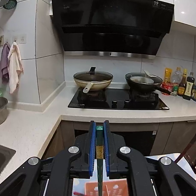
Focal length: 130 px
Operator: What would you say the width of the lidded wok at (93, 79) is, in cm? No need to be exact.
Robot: approx. 18 centimetres
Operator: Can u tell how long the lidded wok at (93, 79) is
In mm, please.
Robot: approx. 294 millimetres
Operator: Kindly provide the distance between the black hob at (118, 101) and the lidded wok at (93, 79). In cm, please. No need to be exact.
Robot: approx. 26 centimetres
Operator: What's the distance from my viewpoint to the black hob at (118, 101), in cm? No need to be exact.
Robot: approx. 102 centimetres
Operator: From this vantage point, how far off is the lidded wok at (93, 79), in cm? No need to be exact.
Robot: approx. 99 centimetres
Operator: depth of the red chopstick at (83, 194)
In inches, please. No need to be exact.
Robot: approx. 9 inches
